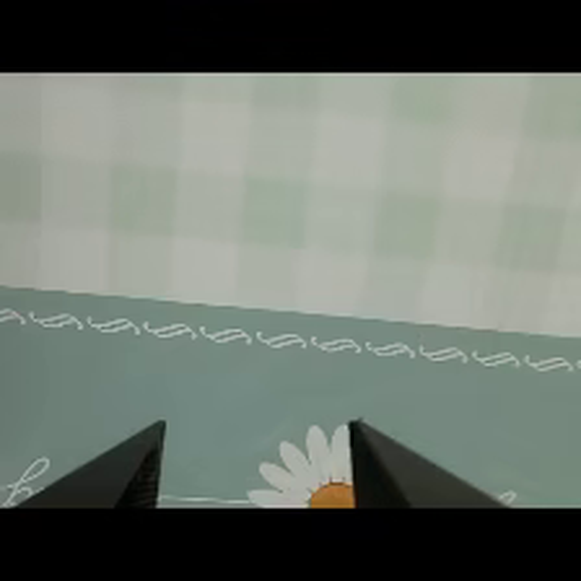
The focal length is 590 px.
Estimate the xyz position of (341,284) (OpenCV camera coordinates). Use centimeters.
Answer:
(5.7, -2.5, 38.3)

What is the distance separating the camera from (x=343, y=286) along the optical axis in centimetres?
38.4

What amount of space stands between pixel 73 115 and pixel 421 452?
1.027 ft

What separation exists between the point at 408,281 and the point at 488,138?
0.098 meters

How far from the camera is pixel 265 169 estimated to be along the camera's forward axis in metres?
0.362

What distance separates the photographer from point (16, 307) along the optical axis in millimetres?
380

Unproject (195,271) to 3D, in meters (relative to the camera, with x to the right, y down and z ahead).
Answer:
(-0.036, -0.033, 0.377)

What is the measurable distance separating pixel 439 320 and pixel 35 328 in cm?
26.4

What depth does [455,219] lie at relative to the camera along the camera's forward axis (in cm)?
37.6

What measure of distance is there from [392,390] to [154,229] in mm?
190

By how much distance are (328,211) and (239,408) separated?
0.142m

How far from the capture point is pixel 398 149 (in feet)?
1.189

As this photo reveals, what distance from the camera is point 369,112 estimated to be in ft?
1.168

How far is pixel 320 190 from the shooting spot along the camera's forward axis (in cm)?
36.7

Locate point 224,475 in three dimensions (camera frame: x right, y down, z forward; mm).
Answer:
(-19, 106, 409)

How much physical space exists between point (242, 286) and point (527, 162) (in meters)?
0.193

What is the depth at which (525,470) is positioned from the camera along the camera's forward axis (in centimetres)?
41.8

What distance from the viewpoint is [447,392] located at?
40.4 centimetres
